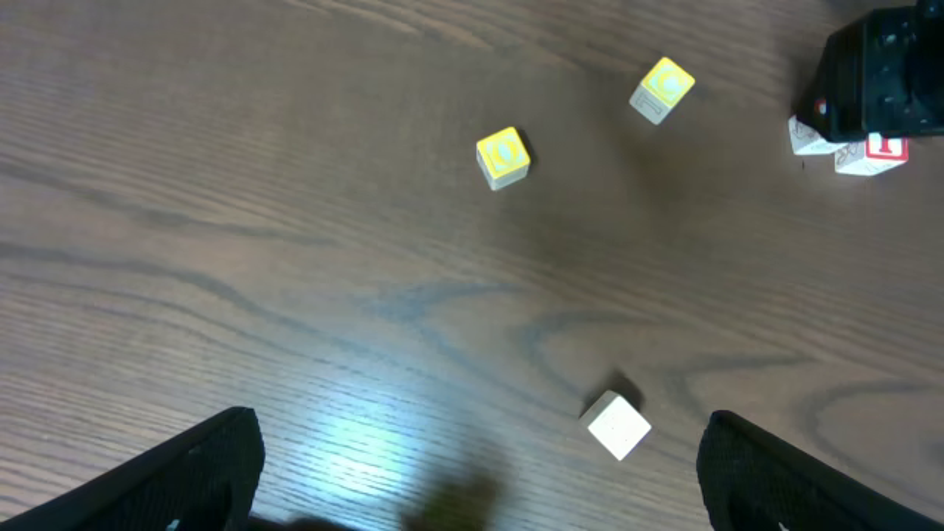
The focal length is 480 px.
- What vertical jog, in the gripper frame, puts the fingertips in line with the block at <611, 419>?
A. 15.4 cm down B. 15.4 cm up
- A
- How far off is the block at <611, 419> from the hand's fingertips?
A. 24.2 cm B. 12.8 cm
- A
